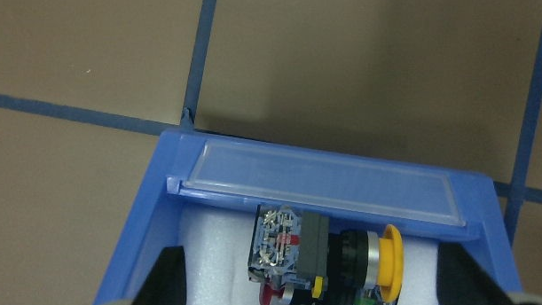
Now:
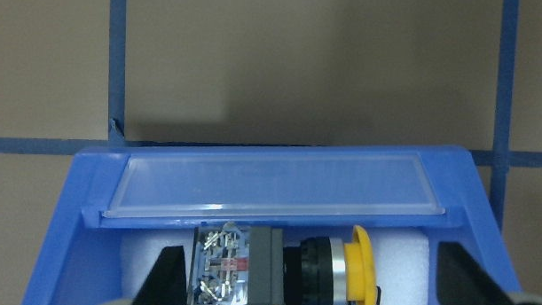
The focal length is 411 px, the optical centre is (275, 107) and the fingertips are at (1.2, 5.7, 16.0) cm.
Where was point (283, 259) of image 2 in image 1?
[327, 241]
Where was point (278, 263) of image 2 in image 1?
[324, 243]
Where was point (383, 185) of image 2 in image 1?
[415, 196]
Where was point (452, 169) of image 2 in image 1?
[475, 191]
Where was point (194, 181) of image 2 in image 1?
[259, 168]
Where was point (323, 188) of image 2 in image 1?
[363, 190]
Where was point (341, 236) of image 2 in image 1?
[376, 231]
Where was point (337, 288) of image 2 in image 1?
[370, 272]
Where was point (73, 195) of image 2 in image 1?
[159, 164]
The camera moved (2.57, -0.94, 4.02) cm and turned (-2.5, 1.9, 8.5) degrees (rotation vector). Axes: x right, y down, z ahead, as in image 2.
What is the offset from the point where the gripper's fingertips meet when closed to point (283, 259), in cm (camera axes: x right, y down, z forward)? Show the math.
Same point in image 1: (327, 241)
Lens distortion: small
Corrected for the turn = (327, 241) rotated by (2.5, -1.9, -8.5) degrees = (330, 213)
Parallax in x = 330 - 283 = 47 px
Pixels from centre = 330 - 275 = 55 px
Depth = (focal length * move right - pixels from centre * move ahead) / parallax = (411 * 2.57 - 55 * 4.02) / 47 = (1056.27 - 221.1) / 47 = 835.17 / 47 = 17.8 cm
Right of the camera = (x - centre x) * depth / focal length = (283 - 275) * 17.8 / 411 = 0.3 cm
Down from the camera = (y - centre y) * depth / focal length = (259 - 107) * 17.8 / 411 = 6.6 cm
Offset = (right, down, depth) - fingertips = (0.3, 6.6, 17.8) - (1.2, 5.7, 16.0) = (-0.9, 0.9, 1.8) cm
If I closed now, would that point be between the fingertips? no
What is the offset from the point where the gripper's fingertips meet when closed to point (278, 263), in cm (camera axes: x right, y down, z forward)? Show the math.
Same point in image 1: (324, 243)
Lens distortion: small
Corrected for the turn = (324, 243) rotated by (2.5, -1.9, -8.5) degrees = (328, 215)
Parallax in x = 328 - 278 = 50 px
Pixels from centre = 328 - 275 = 53 px
Depth = (focal length * move right - pixels from centre * move ahead) / parallax = (411 * 2.57 - 53 * 4.02) / 50 = (1056.27 - 213.06) / 50 = 843.21 / 50 = 16.9 cm
Right of the camera = (x - centre x) * depth / focal length = (278 - 275) * 16.9 / 411 = 0.1 cm
Down from the camera = (y - centre y) * depth / focal length = (263 - 107) * 16.9 / 411 = 6.4 cm
Offset = (right, down, depth) - fingertips = (0.1, 6.4, 16.9) - (1.2, 5.7, 16.0) = (-1.1, 0.7, 0.9) cm
If I closed now, would that point be between the fingertips? maybe
